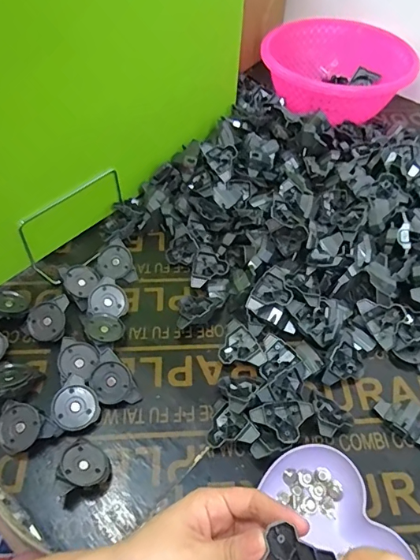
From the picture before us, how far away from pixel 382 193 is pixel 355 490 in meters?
0.367

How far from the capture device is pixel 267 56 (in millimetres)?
741

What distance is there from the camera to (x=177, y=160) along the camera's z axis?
25.25 inches

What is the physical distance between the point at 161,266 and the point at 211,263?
0.069 m

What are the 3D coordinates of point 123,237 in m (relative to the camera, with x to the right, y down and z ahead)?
(-0.115, -0.056, 0.588)

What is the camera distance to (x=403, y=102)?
82.1 centimetres

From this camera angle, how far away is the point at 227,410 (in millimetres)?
441

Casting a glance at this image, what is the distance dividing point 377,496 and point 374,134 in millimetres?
516

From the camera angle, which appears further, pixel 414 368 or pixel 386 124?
pixel 386 124

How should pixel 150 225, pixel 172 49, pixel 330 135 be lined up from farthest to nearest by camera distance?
pixel 330 135 > pixel 150 225 > pixel 172 49

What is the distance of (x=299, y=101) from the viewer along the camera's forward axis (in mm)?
736

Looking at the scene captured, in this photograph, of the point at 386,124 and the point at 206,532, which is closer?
the point at 206,532

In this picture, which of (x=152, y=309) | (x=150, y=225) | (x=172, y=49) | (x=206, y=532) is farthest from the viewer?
(x=150, y=225)

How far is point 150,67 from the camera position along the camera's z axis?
445mm

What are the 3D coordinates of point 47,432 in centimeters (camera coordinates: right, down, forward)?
(-15.4, 14.5, 42.0)

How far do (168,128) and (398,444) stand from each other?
17.93 inches

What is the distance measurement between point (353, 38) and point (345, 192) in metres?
0.368

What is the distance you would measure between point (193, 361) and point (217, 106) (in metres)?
0.383

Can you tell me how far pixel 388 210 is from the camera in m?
0.565

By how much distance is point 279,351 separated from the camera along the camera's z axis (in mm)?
485

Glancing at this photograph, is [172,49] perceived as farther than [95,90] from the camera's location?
Yes

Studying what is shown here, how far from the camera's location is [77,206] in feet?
1.830

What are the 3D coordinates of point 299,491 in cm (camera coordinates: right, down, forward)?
(8.2, 19.4, 40.5)
